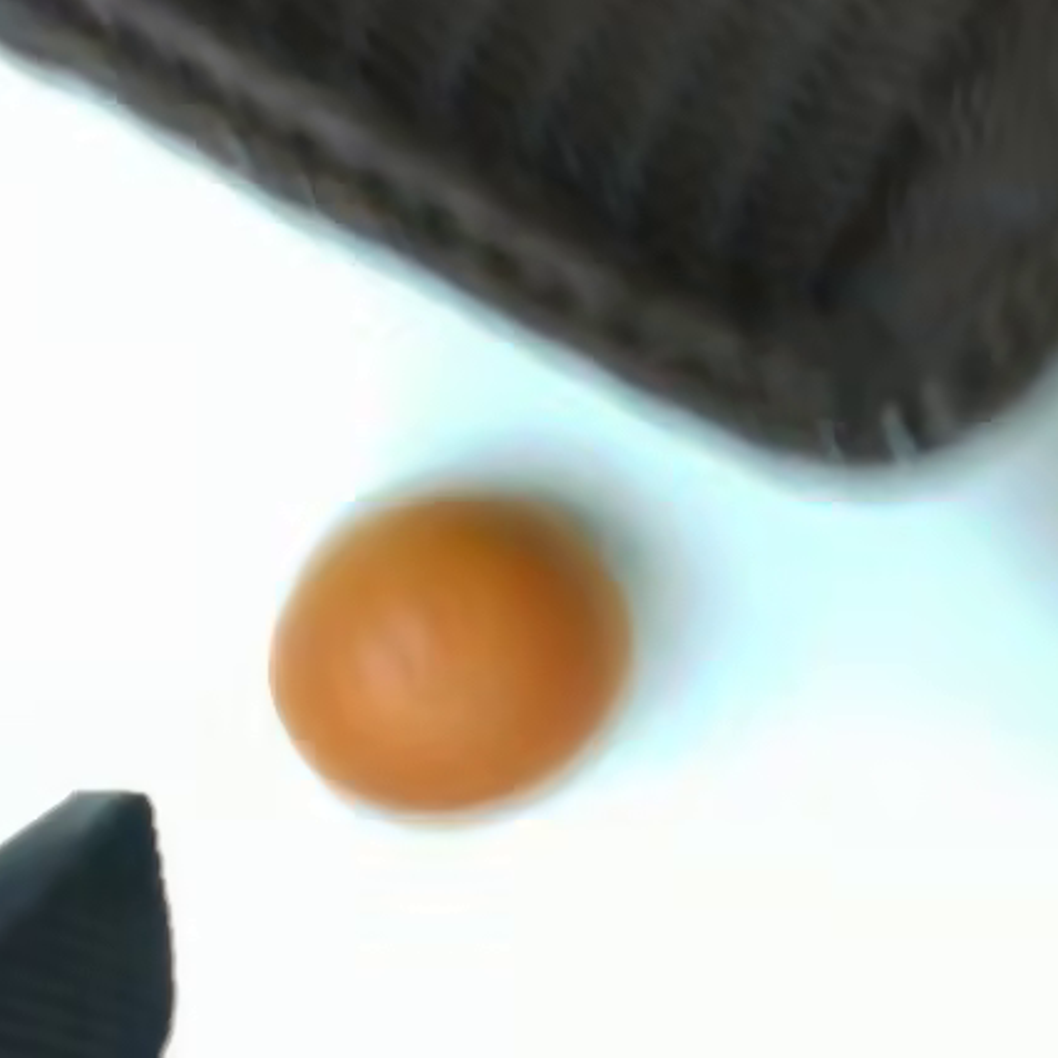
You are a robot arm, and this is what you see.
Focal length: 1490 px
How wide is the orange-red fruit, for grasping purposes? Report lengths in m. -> 0.063
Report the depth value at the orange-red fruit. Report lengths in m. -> 0.259
